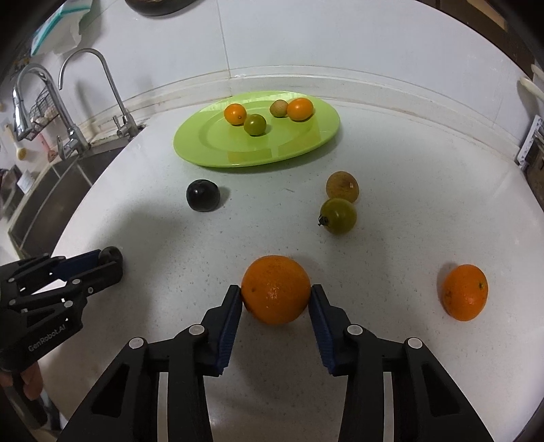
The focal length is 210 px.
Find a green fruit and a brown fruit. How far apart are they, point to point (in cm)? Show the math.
Green fruit: at (338, 216), depth ≈ 14.3 cm
Brown fruit: at (342, 186), depth ≈ 15.8 cm
Gap in the image plane ≈ 2.7 cm
Depth gap = 15.8 - 14.3 = 1.5 cm
Straight-line distance = √(gap in the image plane² + depth gap²) = √(2.7² + 1.5²) = 3.1 cm
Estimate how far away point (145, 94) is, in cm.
34.9
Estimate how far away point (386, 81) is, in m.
0.262
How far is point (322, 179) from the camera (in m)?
0.195
